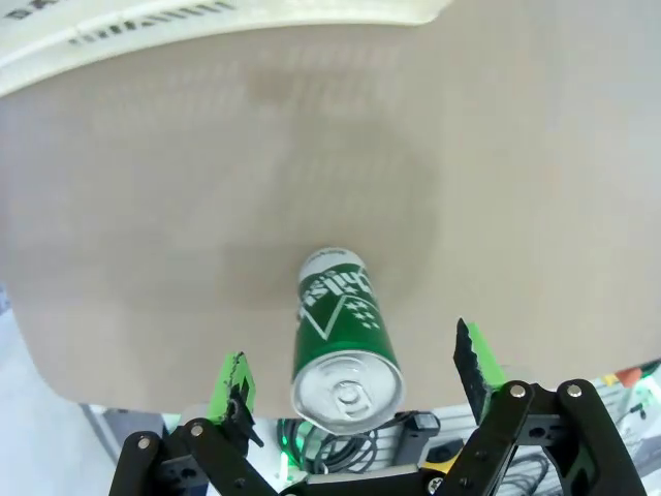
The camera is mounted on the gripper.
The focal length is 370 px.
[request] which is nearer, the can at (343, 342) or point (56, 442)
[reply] The can at (343, 342).
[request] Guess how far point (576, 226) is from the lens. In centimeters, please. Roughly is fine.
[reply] 29 centimeters.
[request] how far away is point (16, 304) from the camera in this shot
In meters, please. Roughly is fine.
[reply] 0.28 meters.
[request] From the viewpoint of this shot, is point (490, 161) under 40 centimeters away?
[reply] Yep.
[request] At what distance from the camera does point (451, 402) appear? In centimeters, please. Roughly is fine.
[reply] 35 centimeters.
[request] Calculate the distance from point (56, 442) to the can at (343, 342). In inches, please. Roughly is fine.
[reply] 68 inches.
